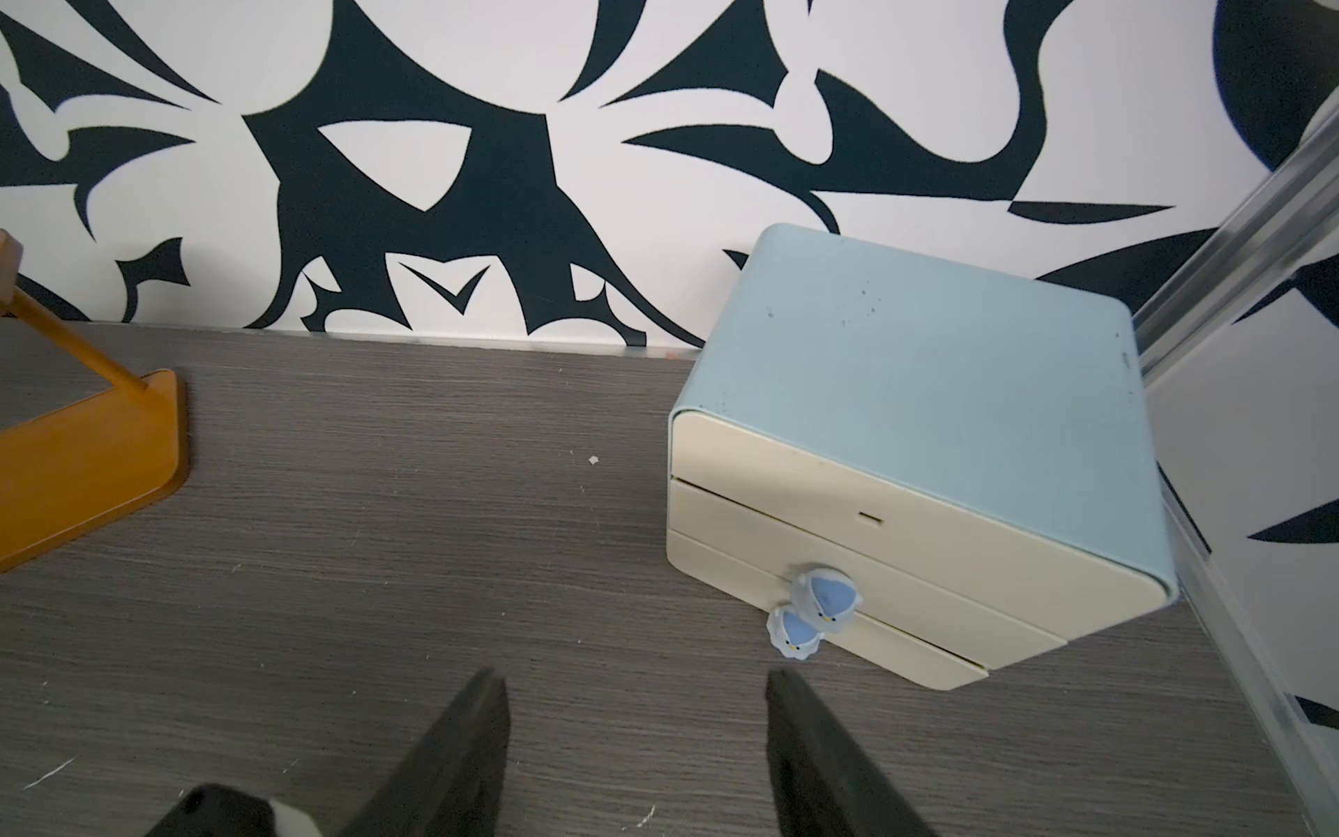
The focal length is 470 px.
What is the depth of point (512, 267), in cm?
40.8
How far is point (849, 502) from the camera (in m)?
0.18
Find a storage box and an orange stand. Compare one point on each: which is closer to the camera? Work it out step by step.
Storage box: at (909, 420), depth ≈ 18.1 cm
Orange stand: at (91, 460), depth ≈ 36.0 cm
Comparison: 18.1 < 36.0
Closer to the camera: storage box
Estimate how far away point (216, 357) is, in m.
0.44
